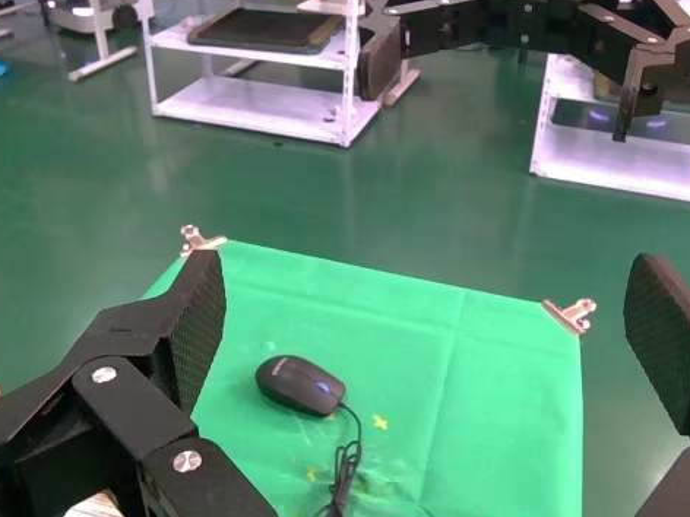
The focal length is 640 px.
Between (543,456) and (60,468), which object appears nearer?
(60,468)

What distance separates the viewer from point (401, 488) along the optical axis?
63.4 centimetres

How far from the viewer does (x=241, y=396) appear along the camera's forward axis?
731 mm

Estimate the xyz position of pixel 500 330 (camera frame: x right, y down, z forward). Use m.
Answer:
(0.203, 0.094, 0.819)

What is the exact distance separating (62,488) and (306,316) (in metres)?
0.737

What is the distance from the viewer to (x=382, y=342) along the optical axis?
0.802 m

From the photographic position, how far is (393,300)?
34.16 inches

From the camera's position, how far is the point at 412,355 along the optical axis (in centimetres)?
78.3

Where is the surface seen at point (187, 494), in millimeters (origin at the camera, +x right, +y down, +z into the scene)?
(-20, 30, 84)

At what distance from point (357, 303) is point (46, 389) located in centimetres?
75.9

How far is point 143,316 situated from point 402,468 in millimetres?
572

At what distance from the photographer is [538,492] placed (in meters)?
0.629

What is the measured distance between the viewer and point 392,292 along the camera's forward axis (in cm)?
88.3

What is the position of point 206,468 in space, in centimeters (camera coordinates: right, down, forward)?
(-1.8, 2.8, 8.8)

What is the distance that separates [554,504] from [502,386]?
157 mm

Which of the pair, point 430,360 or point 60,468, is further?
point 430,360

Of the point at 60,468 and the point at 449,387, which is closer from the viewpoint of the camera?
the point at 60,468

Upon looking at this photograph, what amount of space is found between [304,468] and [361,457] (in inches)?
2.31

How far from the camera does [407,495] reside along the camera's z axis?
0.628m

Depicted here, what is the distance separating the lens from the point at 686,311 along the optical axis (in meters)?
0.125

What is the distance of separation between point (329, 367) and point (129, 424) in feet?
2.229
